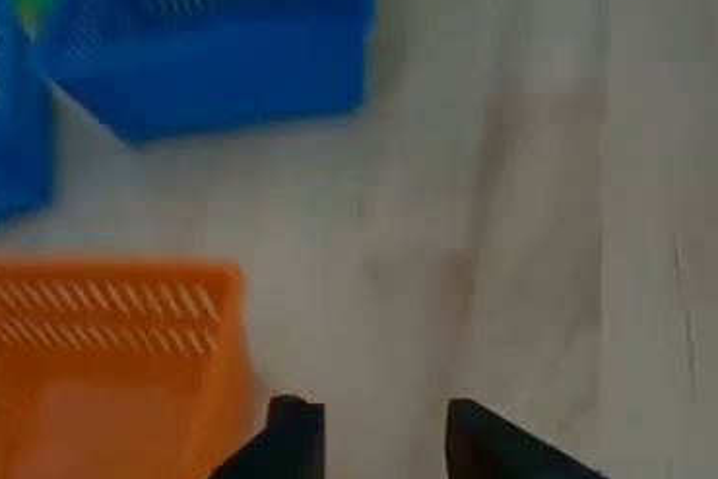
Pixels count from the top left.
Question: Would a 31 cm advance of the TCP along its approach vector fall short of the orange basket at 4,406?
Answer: No

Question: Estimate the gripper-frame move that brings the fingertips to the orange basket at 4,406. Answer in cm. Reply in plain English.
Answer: It's 14.7 cm to the left, 6.4 cm down and 13.2 cm forward.

